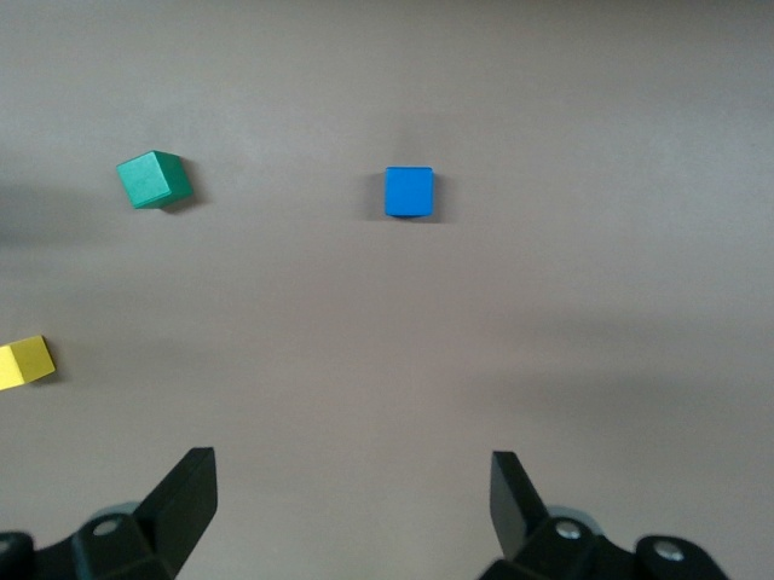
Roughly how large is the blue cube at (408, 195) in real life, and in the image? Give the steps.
Real size ≈ 5.0 cm
Opposite edges: (408, 167), (408, 216)
Size in pixels = 216 - 167 = 49 px
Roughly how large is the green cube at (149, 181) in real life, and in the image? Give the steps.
Real size ≈ 6.6 cm
Opposite edges: (125, 191), (182, 168)
Size in pixels = √((182 - 125)² + (191 - 168)²) = 61 px
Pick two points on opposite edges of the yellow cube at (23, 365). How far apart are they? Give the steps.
Real size ≈ 5.0 cm
Opposite edges: (16, 342), (28, 381)
Size in pixels = √((28 - 16)² + (381 - 342)²) = 41 px
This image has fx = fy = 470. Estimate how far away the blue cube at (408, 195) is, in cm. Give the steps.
Distance = focal length · real size / size in pixels = 470 · 5.0 / 49 = 48.0 cm
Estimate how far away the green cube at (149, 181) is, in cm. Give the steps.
Distance = focal length · real size / size in pixels = 470 · 6.6 / 61 = 50.9 cm
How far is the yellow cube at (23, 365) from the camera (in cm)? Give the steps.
Distance = focal length · real size / size in pixels = 470 · 5.0 / 41 = 57.3 cm
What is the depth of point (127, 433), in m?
0.614
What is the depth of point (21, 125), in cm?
55.0
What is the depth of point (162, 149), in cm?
54.4
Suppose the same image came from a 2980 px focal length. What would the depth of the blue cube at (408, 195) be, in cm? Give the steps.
Distance = focal length · real size / size in pixels = 2980 · 5.0 / 49 = 304.1 cm
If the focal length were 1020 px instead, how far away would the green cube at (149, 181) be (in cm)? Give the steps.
Distance = focal length · real size / size in pixels = 1020 · 6.6 / 61 = 110.4 cm
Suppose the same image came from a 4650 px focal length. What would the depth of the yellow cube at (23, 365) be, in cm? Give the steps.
Distance = focal length · real size / size in pixels = 4650 · 5.0 / 41 = 567.1 cm
